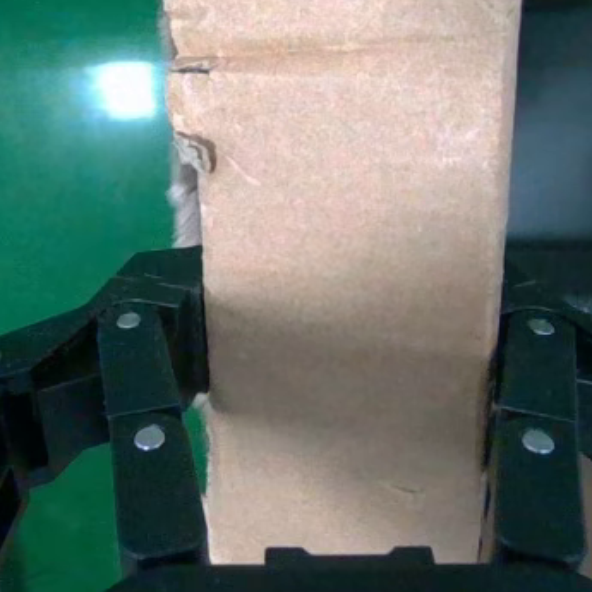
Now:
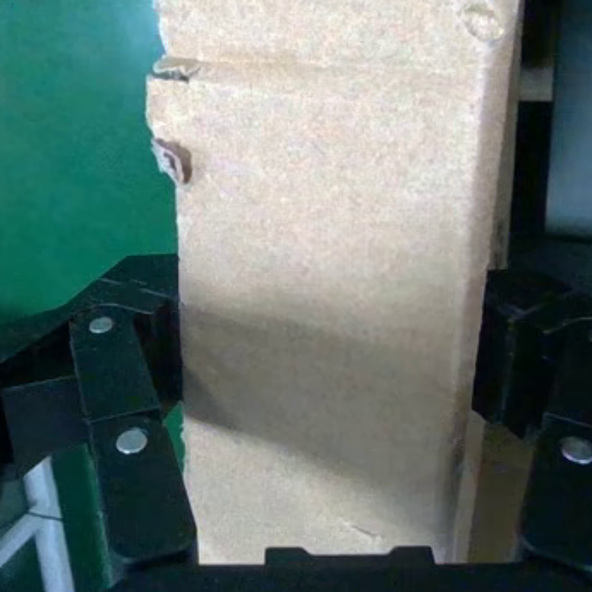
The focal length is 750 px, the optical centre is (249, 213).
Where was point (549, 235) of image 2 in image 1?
hidden
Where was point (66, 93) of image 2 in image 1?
out of view
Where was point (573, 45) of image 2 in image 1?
hidden
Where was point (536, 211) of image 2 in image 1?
hidden
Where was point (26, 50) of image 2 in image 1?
out of view
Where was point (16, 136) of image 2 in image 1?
out of view
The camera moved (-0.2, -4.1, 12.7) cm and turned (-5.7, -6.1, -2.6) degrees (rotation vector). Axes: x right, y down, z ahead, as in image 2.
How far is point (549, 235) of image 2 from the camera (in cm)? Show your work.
Match in image 1: hidden, so can't triangulate
Estimated depth ≈ 46.1 cm
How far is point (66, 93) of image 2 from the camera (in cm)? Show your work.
Match in image 1: out of view, so can't triangulate
Estimated depth ≈ 156.2 cm
